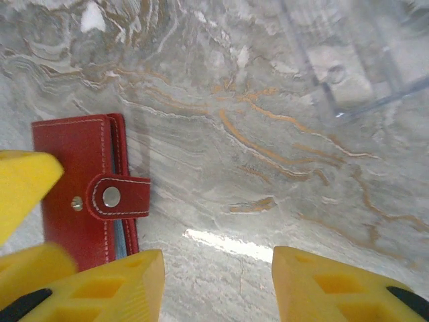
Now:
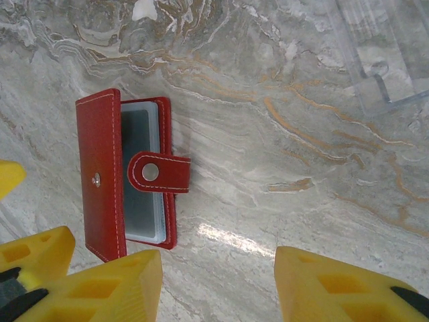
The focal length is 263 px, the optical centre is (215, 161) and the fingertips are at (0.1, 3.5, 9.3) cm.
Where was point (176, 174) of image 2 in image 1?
[137, 197]
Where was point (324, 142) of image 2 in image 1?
[284, 157]
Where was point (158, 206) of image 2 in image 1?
[117, 232]
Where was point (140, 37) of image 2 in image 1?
[90, 49]
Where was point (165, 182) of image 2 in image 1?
[127, 207]
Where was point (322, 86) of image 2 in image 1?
[277, 95]
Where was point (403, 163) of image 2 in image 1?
[370, 178]
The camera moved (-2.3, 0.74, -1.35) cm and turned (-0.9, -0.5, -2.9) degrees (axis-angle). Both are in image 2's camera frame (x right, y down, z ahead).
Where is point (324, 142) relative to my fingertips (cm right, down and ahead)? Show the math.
In image 1: (284, 157)
Lens distortion: small
Corrected for the turn = (284, 157) rotated by (0.9, 0.5, 2.9) degrees = (287, 156)
Parallax in x = 287 − 324 = -37 px
Pixels from centre = 287 − 215 = 72 px
Depth = (focal length × move right − pixels from centre × move ahead) / parallax = (263 × (-2.3) − 72 × (-1.35)) / (-37) = (-604.9 − (-97.2)) / (-37) = -507.7 / (-37) = 13.7 cm
Right of the camera = (x − centre x) × depth / focal length = (324 − 215) × 13.7 / 263 = 5.7 cm
Down from the camera = (y − centre y) × depth / focal length = (142 − 161) × 13.7 / 263 = -1.0 cm
Offset = (right, down, depth) − fingertips = (5.7, -1.0, 13.7) − (0.1, 3.5, 9.3) = (5.6, -4.5, 4.4) cm
If I closed now, would that point be between the fingertips? no
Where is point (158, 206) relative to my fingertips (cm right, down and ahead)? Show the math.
In image 1: (117, 232)
Lens distortion: small
Corrected for the turn = (117, 232) rotated by (0.9, 0.5, 2.9) degrees = (117, 222)
Parallax in x = 117 − 158 = -41 px
Pixels from centre = 117 − 215 = -98 px
Depth = (focal length × move right − pixels from centre × move ahead) / parallax = (263 × (-2.3) − (-98) × (-1.35)) / (-41) = (-604.9 − 132.3) / (-41) = -737.2 / (-41) = 18.0 cm
Right of the camera = (x − centre x) × depth / focal length = (158 − 215) × 18.0 / 263 = -3.9 cm
Down from the camera = (y − centre y) × depth / focal length = (206 − 161) × 18.0 / 263 = 3.1 cm
Offset = (right, down, depth) − fingertips = (-3.9, 3.1, 18.0) − (0.1, 3.5, 9.3) = (-4.0, -0.4, 8.7) cm
If I closed now, would that point be between the fingertips? no
